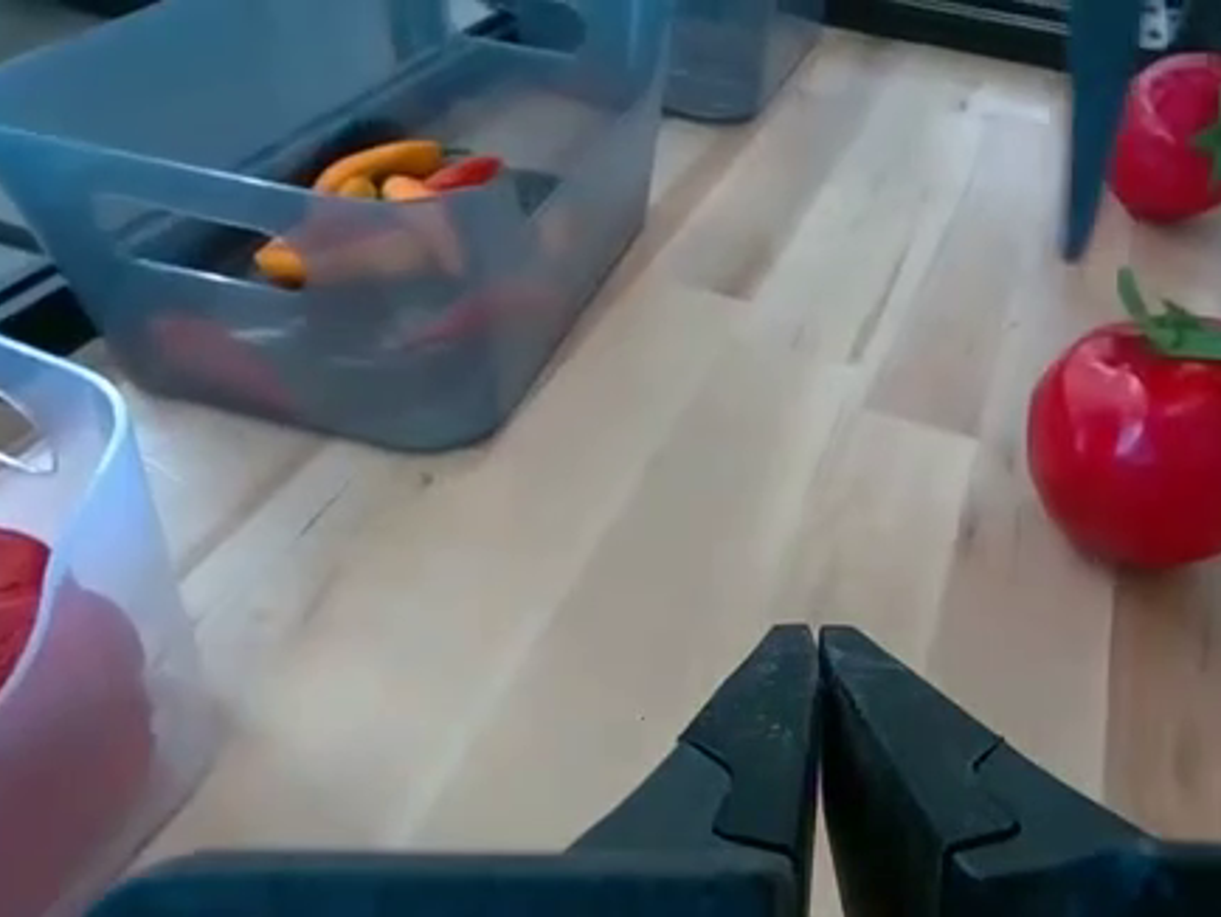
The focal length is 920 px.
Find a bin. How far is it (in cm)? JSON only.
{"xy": [156, 130], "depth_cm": 28.8}
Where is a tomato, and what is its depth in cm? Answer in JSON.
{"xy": [1168, 417], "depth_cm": 21.3}
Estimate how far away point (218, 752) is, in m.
0.191
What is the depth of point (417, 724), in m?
0.200
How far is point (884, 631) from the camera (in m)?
0.229
